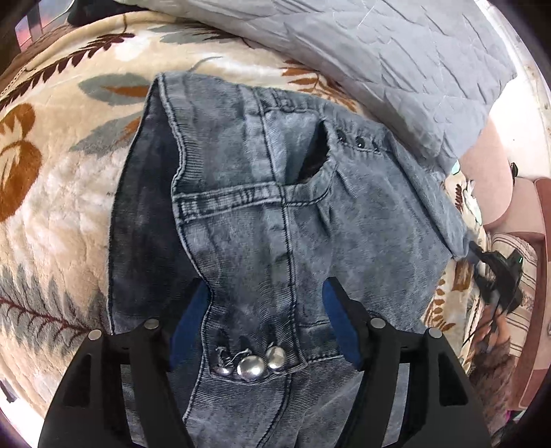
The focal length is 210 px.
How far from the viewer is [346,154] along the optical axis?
0.577 ft

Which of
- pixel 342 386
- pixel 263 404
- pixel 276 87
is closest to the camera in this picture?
pixel 263 404

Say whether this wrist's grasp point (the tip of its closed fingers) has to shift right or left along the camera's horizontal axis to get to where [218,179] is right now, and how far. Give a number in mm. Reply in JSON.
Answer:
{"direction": "left", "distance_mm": 24}

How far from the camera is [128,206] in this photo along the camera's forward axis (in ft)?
0.338

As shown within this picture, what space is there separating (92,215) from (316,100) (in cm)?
19.8

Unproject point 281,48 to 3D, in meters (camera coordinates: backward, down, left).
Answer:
(-0.176, -0.199, -0.019)

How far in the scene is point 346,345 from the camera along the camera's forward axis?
0.235 feet

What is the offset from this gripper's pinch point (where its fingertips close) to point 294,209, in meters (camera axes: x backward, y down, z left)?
(-0.001, -0.045, -0.019)

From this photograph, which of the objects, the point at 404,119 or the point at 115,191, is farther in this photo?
the point at 404,119

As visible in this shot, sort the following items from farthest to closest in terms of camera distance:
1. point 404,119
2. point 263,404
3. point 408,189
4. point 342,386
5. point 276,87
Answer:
1. point 408,189
2. point 404,119
3. point 276,87
4. point 342,386
5. point 263,404

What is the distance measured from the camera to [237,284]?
109 millimetres

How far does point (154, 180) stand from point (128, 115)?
0.238 feet

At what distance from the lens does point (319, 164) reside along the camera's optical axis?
0.146m

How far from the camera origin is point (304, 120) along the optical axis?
146mm

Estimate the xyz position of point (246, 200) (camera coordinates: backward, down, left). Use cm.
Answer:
(-11.4, -1.3, 1.0)

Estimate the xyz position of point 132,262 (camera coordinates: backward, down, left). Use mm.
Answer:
(-99, 20, 73)

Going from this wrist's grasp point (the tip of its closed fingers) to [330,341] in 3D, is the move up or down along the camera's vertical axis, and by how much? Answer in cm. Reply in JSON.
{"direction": "down", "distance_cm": 5.0}

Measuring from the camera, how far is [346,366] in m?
0.132

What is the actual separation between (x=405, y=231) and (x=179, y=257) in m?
0.212

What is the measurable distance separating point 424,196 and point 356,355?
27.3 cm

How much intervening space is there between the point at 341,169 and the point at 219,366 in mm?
167

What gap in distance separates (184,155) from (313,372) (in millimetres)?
159

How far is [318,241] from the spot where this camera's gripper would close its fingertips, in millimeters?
45

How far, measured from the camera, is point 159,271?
106 millimetres

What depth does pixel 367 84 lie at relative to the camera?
0.181 meters

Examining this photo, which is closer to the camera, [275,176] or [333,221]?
[275,176]

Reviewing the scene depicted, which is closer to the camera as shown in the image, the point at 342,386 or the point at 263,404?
the point at 263,404
